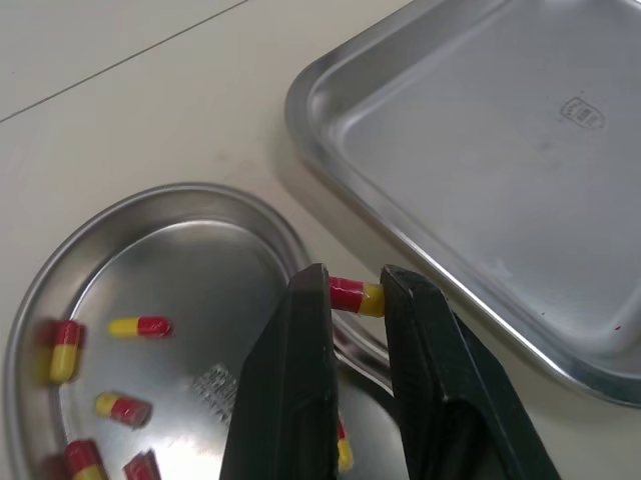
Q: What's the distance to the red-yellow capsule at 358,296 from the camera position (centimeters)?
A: 9.6 cm from the camera.
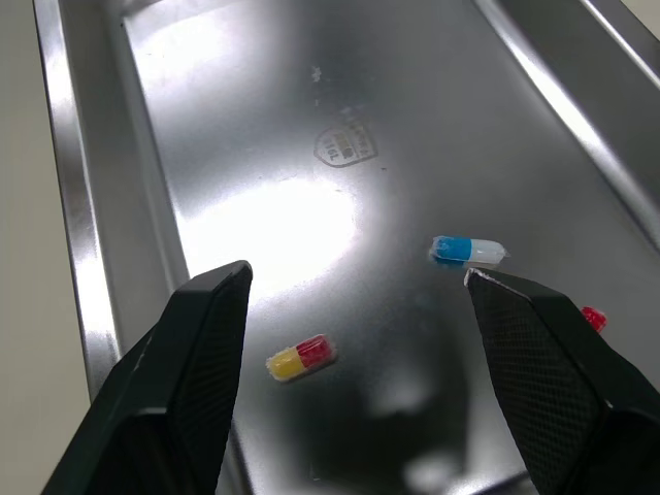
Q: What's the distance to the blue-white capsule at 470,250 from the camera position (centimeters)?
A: 14.2 cm from the camera.
